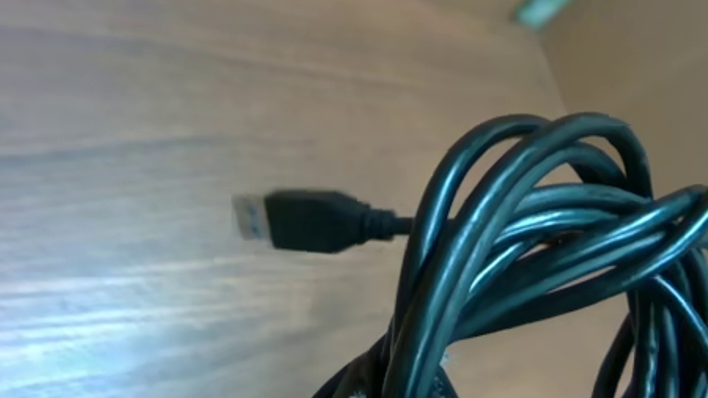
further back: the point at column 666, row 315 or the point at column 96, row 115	the point at column 96, row 115
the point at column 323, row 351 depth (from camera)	45 cm
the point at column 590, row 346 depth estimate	62 cm
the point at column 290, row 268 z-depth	47 cm
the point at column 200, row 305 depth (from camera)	42 cm
